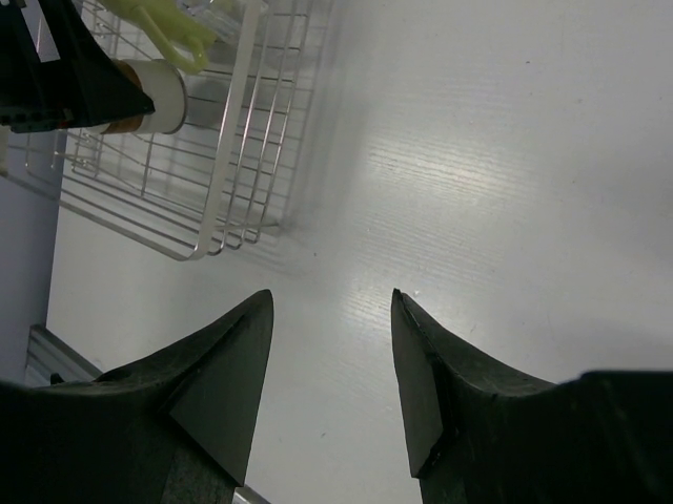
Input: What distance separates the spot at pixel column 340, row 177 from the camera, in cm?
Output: approximately 39.0cm
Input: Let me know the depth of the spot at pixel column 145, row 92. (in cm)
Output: approximately 39.1cm
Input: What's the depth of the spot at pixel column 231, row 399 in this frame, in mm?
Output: approximately 98mm
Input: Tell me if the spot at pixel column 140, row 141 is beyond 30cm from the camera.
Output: yep
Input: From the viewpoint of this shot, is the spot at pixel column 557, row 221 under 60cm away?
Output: yep
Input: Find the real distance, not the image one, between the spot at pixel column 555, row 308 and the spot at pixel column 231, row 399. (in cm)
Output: approximately 27.2cm
